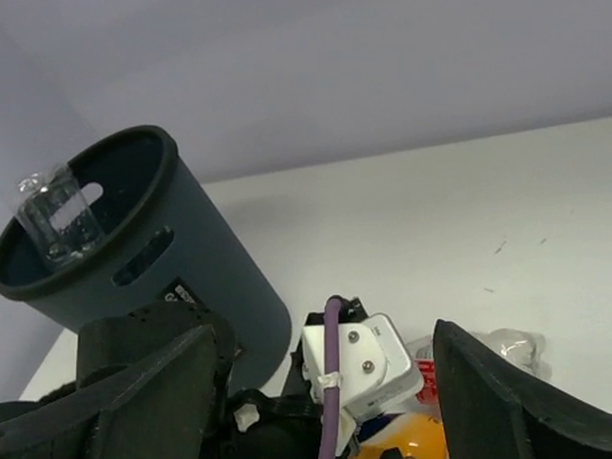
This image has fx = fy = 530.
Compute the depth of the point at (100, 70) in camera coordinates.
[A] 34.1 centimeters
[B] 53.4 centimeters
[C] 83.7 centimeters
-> [C] 83.7 centimeters
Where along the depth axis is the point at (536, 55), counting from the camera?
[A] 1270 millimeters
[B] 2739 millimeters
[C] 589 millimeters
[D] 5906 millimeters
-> [C] 589 millimeters
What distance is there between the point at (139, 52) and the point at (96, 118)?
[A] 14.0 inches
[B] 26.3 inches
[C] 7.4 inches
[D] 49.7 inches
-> [C] 7.4 inches
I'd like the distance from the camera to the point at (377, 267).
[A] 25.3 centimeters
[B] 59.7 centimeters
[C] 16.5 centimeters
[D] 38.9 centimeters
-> [B] 59.7 centimeters
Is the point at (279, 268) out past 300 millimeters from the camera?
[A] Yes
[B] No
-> [A] Yes
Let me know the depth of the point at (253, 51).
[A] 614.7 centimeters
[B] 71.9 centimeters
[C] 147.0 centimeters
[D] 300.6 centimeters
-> [B] 71.9 centimeters
